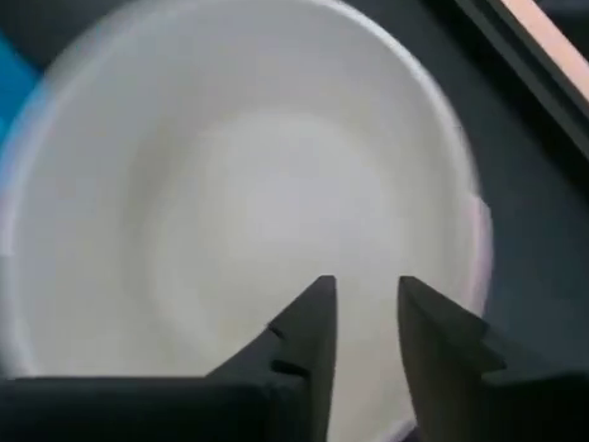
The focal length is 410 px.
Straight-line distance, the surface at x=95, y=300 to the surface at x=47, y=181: 2.2 inches.
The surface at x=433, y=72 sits 8.9 inches from the camera.
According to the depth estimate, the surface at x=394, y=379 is 6.3 inches from the camera.
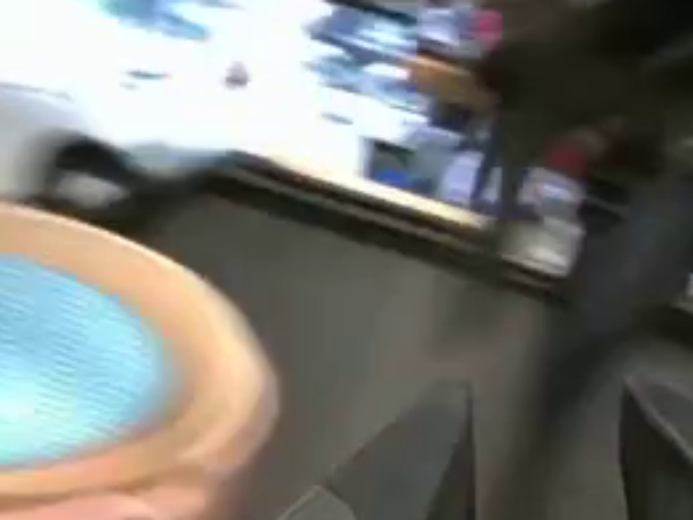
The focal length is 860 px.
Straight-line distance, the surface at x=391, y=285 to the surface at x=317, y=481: 11.6 inches.
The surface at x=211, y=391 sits 12.9 inches from the camera.
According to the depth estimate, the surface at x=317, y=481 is 17.7 inches from the camera.
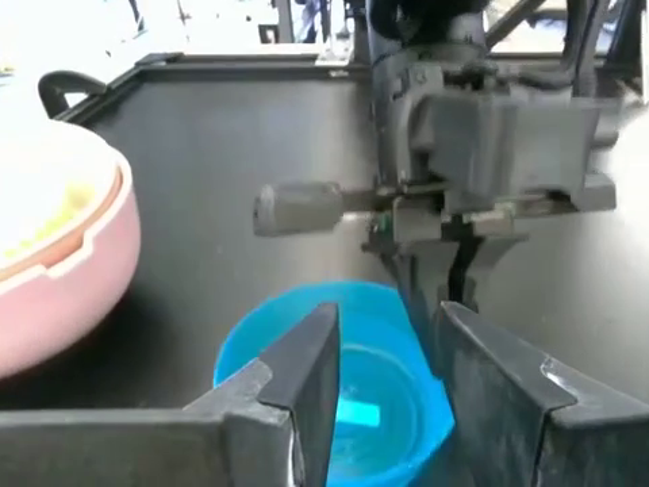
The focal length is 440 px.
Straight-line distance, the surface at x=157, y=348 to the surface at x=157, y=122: 16.0 inches.
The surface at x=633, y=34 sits 23.0 inches from the camera.
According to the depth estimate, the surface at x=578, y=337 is 10.8 inches from the camera.
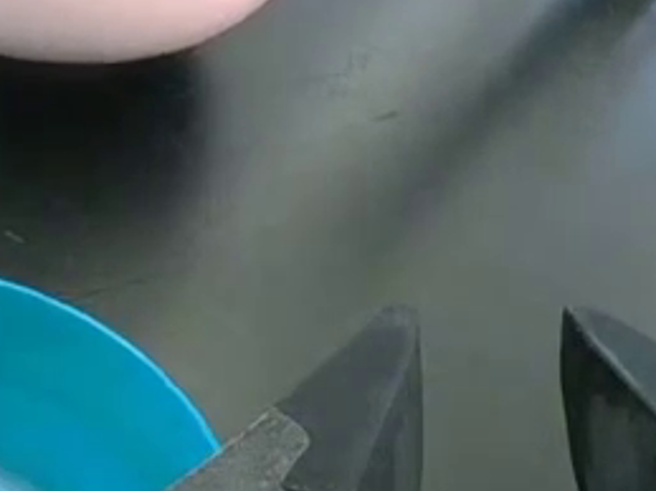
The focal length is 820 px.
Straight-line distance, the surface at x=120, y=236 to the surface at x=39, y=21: 2.4 inches.
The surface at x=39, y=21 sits 8.6 inches from the camera.
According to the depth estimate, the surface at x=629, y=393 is 3.1 inches from the camera.
